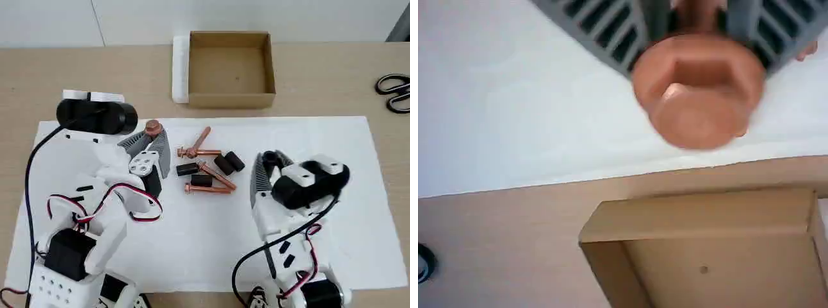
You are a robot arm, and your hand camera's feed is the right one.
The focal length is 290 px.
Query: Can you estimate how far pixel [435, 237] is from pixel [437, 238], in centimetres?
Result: Best guess: 0.2 centimetres.
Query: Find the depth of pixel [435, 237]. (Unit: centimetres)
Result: Somewhere near 24.7 centimetres.
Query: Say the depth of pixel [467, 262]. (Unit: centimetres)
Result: 25.0 centimetres or so.
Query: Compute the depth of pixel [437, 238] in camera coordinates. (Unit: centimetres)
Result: That's 24.7 centimetres.
